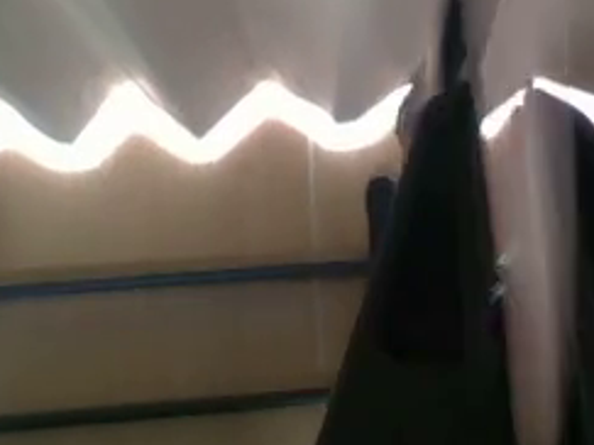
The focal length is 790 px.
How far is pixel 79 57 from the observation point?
869mm

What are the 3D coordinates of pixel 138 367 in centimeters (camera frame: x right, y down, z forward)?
(-17.7, 16.7, 99.4)

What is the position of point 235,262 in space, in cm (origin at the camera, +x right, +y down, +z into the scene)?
(-6.8, 4.8, 100.7)

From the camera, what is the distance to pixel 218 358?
99.1 cm

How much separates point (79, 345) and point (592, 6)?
0.70 meters

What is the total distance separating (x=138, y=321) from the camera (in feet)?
3.29

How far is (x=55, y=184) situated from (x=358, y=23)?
449 mm

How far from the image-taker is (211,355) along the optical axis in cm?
99.2

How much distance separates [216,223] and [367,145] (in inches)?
8.24

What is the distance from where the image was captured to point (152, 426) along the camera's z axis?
3.223ft

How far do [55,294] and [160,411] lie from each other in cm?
18.6

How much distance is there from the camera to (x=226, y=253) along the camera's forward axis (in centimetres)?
100.8

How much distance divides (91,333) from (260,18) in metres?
0.44

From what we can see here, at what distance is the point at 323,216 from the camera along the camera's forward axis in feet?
3.31

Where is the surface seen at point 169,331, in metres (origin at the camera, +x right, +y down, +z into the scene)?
(-0.143, 0.126, 0.999)

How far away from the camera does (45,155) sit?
3.385 ft

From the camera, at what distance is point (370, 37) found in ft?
2.71

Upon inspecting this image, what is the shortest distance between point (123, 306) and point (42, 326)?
92 millimetres
